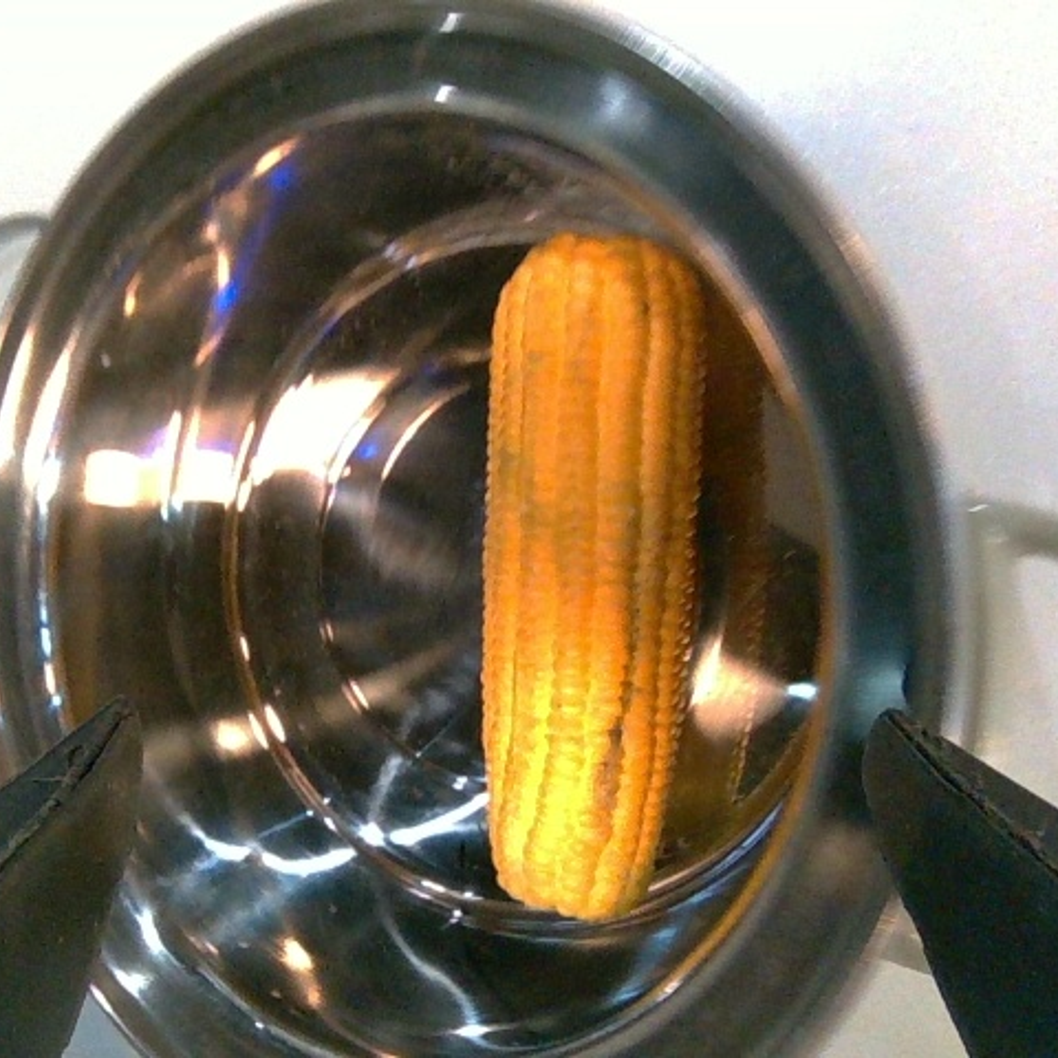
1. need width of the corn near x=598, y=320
To fit around the corn near x=598, y=320, the fingers should spread 4.8 centimetres.
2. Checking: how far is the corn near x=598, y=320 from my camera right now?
The corn near x=598, y=320 has a depth from the camera of 18.7 centimetres.
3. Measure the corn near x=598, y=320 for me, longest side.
Measured along its longest side, the corn near x=598, y=320 is about 15.6 centimetres.
